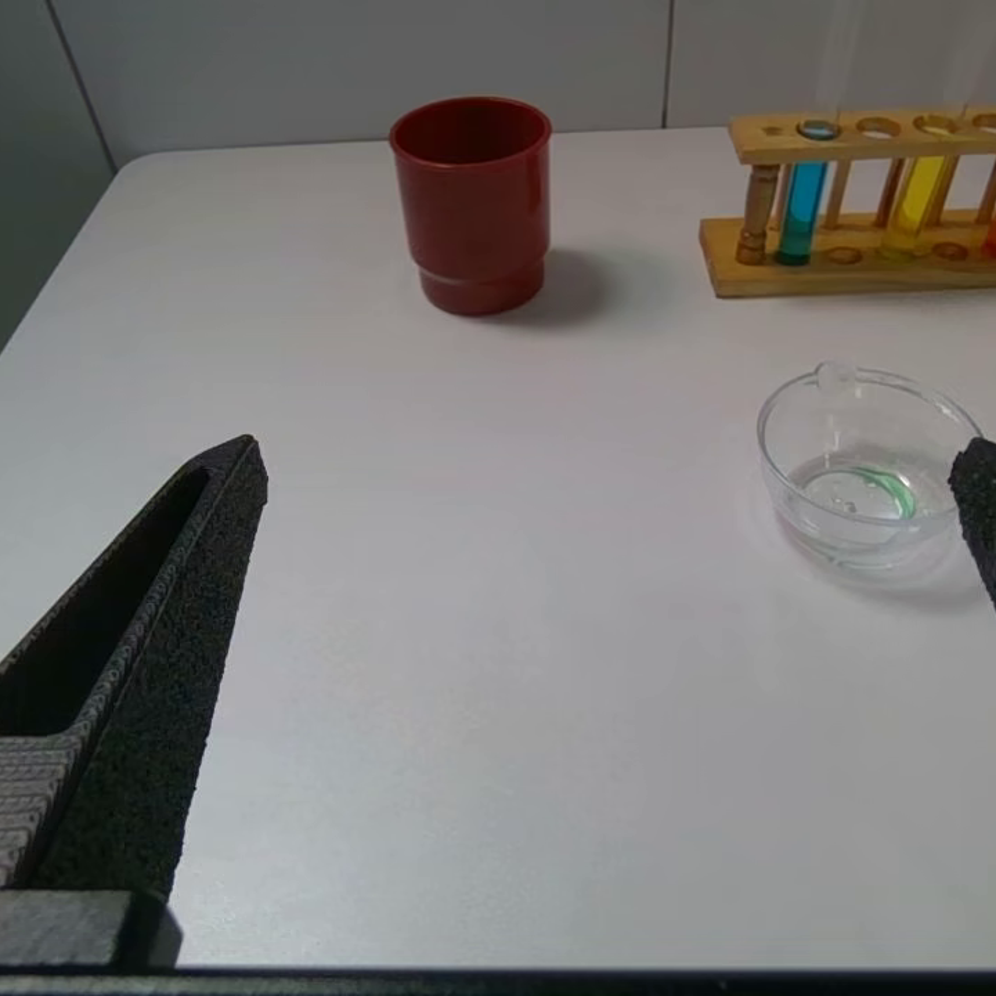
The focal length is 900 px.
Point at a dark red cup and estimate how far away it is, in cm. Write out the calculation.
Position in the image: (468, 143)
Opposite edges: (470, 97), (470, 314)
Apparent size = 314 − 97 = 217 px
Physical size ≈ 11.5 cm
Depth = focal length × physical size / apparent size = 900 × 11.5 / 217 = 47.7 cm
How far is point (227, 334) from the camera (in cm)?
48.4
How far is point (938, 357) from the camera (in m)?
0.452
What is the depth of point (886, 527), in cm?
34.5
